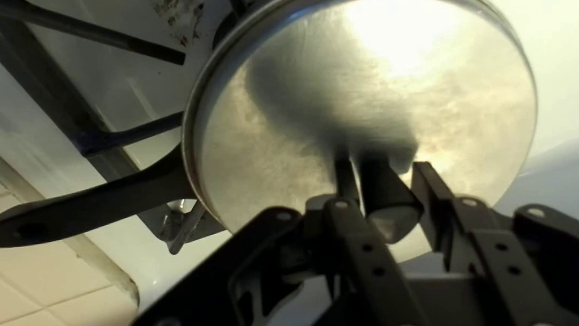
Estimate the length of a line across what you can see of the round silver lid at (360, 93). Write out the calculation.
Actual size ≈ 13.8 cm
Edge pixels: (186, 112), (531, 75)
Apparent size = √((531 - 186)² + (112 - 75)²) = 347 px
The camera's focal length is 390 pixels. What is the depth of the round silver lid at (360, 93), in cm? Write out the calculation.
Depth = focal length · actual size / apparent size = 390 · 13.8 / 347 = 15.5 cm
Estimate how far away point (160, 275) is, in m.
0.34
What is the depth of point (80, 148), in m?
0.23
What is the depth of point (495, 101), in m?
0.16
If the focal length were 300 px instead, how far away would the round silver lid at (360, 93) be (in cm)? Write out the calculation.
Depth = focal length · actual size / apparent size = 300 · 13.8 / 347 = 11.9 cm
